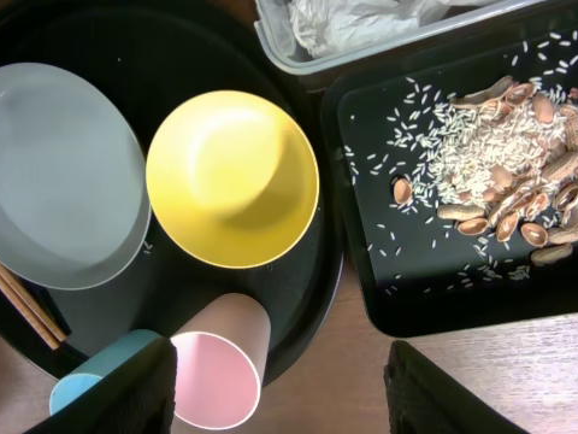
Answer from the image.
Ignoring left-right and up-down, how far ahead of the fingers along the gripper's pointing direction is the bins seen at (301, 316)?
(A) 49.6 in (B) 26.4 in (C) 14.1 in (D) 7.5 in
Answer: D
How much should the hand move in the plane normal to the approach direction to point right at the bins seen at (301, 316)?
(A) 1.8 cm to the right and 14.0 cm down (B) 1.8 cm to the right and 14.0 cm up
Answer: A
